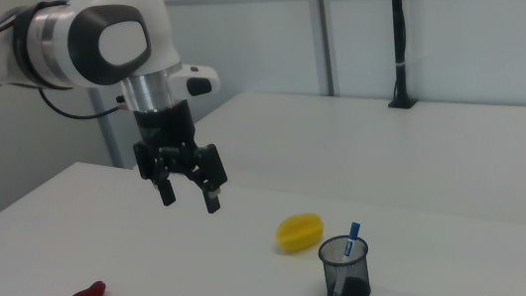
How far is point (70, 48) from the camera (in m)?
0.674
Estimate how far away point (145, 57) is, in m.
0.747
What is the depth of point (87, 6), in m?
0.689
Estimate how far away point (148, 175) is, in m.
0.920
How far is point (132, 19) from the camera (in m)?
0.714
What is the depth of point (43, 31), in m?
0.690
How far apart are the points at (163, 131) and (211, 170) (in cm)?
8.3
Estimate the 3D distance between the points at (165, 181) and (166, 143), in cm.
11.1
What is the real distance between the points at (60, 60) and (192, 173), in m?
0.236
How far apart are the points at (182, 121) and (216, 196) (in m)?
0.119
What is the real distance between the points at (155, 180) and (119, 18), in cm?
27.5
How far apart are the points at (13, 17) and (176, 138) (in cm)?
24.1
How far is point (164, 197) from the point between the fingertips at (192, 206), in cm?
4.7
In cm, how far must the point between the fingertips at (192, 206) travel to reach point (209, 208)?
5.1
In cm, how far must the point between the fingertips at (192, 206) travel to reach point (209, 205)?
5.2
